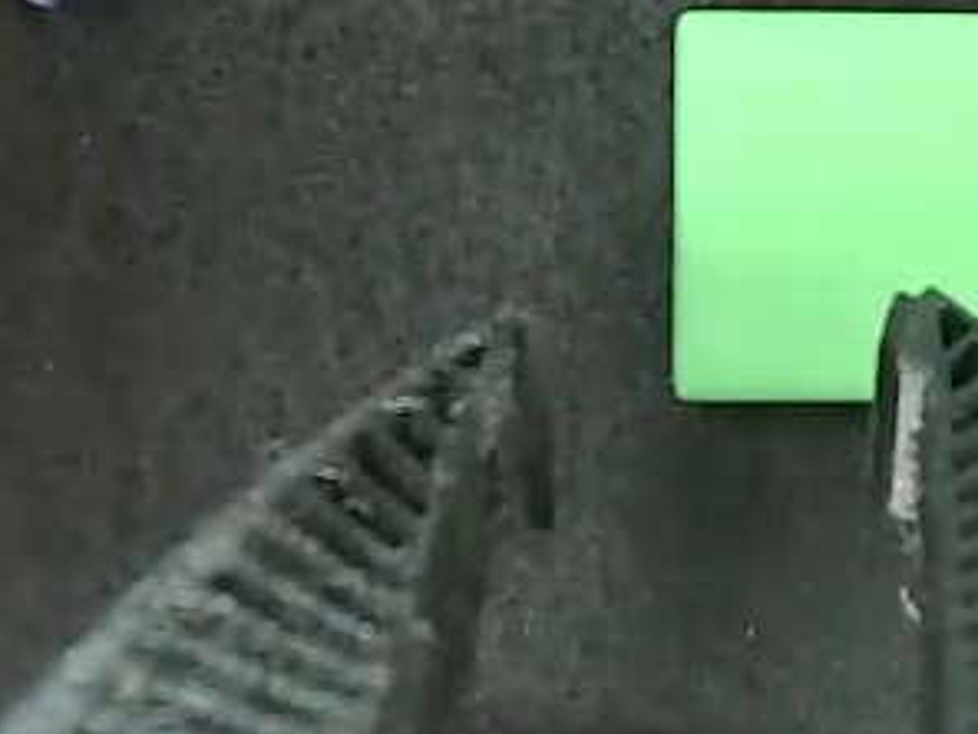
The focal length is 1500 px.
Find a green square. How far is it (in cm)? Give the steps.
Location: (867, 160)
Edge pixels: (870, 14), (870, 395)
Apparent size = 395 - 14 = 381 px
Actual size ≈ 3.5 cm
Depth = focal length · actual size / apparent size = 1500 · 3.5 / 381 = 13.8 cm
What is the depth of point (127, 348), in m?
0.14
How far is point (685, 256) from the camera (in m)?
0.14
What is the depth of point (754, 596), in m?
0.14
